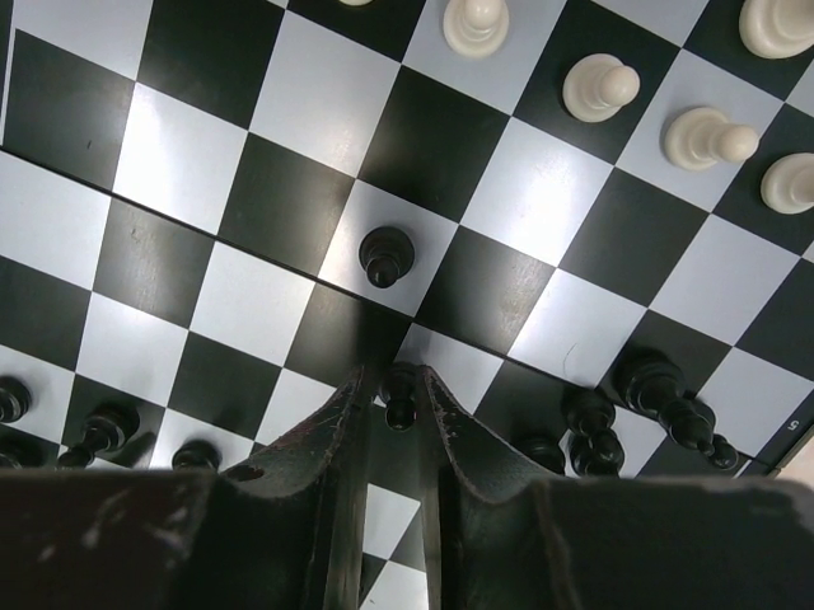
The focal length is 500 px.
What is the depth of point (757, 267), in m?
0.144
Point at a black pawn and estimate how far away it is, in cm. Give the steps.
Position in the image: (111, 425)
Opposite edges: (83, 427), (109, 450)
Span in pixels = √((109 − 83)² + (450 − 427)²) = 35 px
Real span ≈ 1.1 cm
Depth = focal length × real span / span in pixels = 500 × 1.1 / 35 = 15.7 cm
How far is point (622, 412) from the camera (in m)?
0.163
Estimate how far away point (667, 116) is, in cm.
12.9
